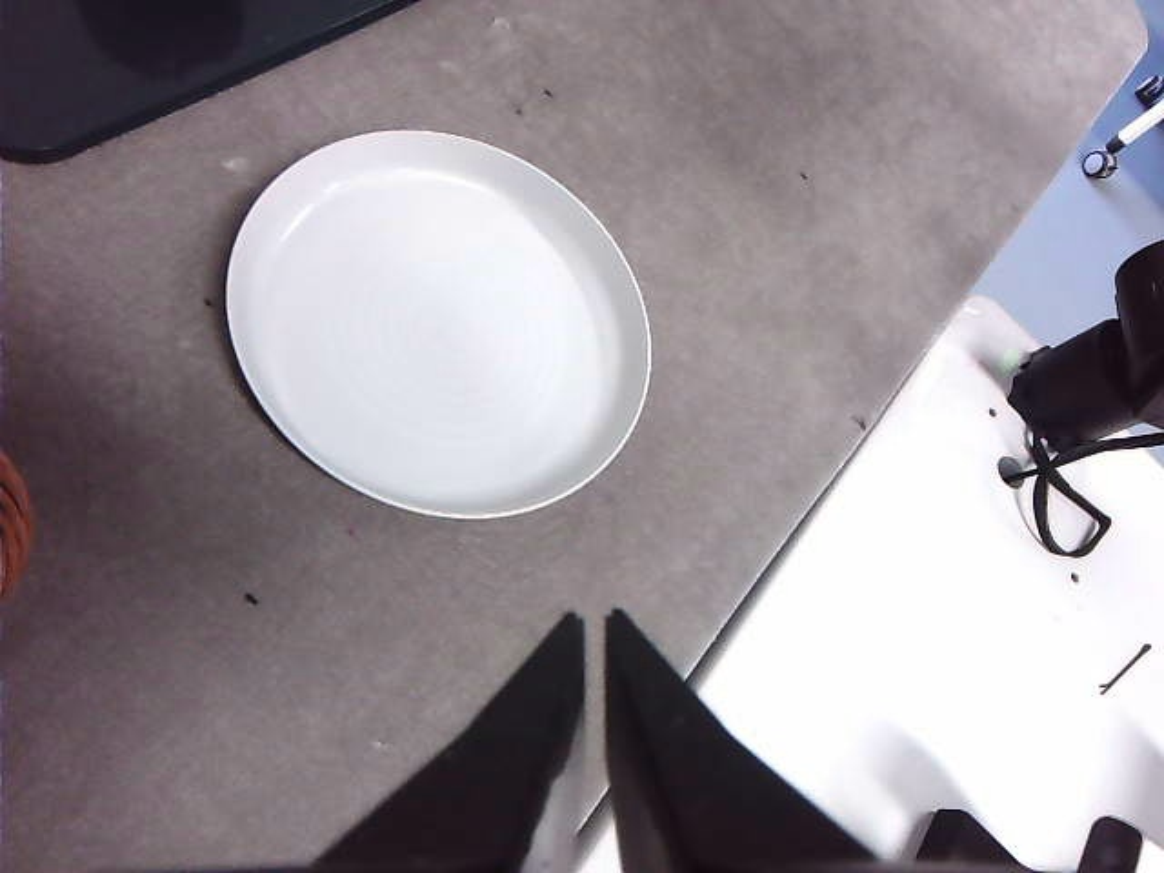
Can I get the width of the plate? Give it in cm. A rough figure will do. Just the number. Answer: 19
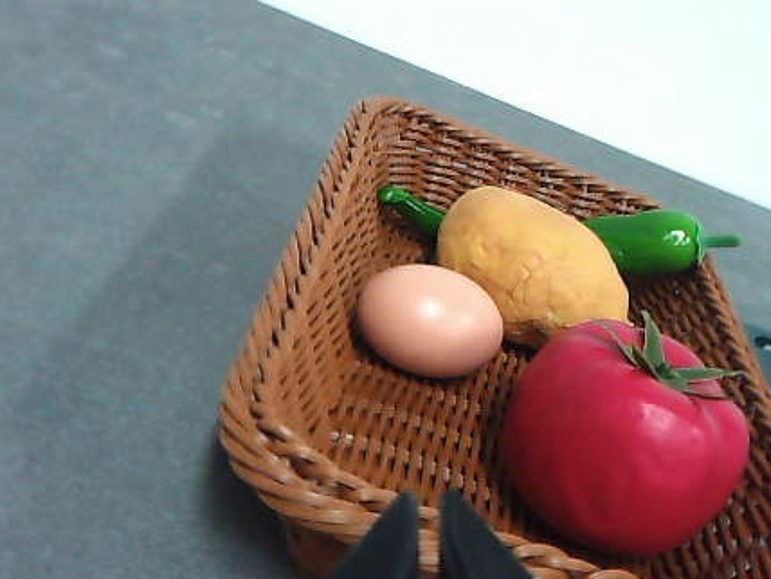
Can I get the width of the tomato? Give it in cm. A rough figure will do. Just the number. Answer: 8
